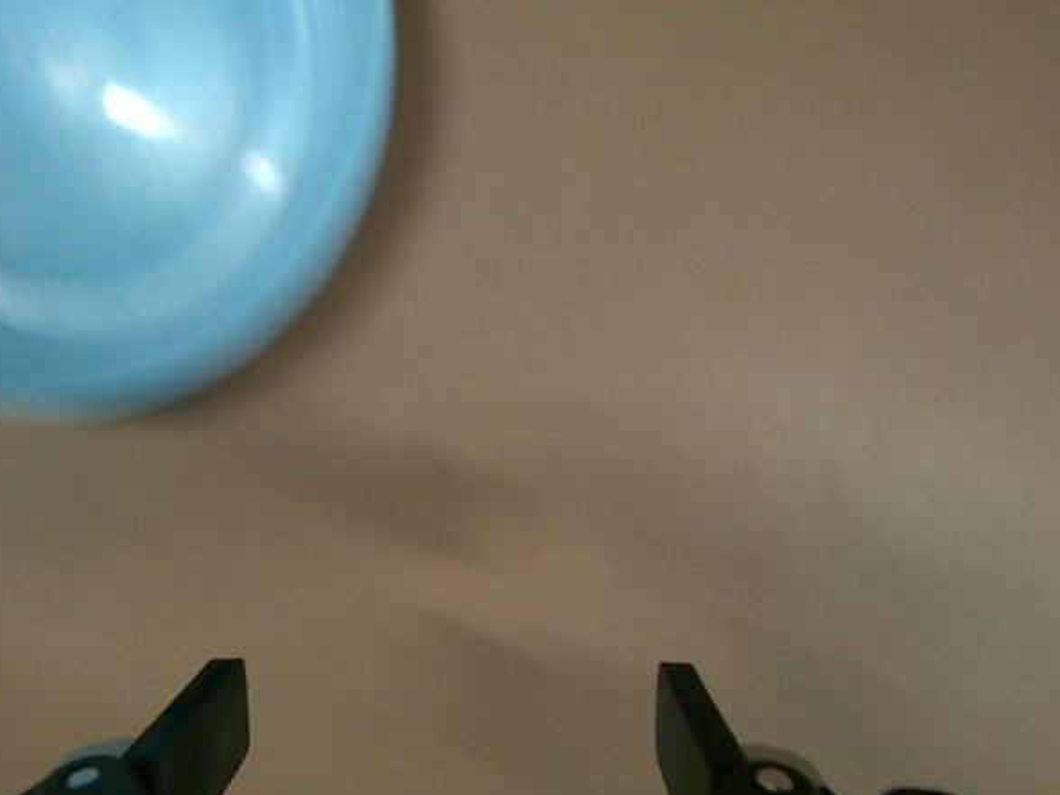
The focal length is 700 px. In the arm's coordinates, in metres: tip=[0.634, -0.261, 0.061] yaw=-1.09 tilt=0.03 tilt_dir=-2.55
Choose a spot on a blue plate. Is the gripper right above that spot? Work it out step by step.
Blue plate: at (133, 200)
Spot straight below the gripper: (463, 602)
Offset right in the picture ≈ -0.096 m
Offset up in the picture ≈ 0.130 m
Picture right, in the arm's axes = (cos(yaw), sin(yaw)) = (cos(-1.09), sin(-1.09)) = (0.462, -0.887)
Picture up, in the arm's axes = (-sin(yaw), cos(yaw)) = (0.887, 0.462)
Move = offset right * picture right + offset up * picture up = -0.096 * (0.462, -0.887) + 0.130 * (0.887, 0.462) = (0.071, 0.145) m
Target = tip + move = (0.634, -0.261) + (0.071, 0.145) = (0.705, -0.116) m
Distance to move = sqrt(0.071^2 + 0.145^2) = 0.161 m
Lined up (within 0.02 m)? 0.161 >= 0.02, so no
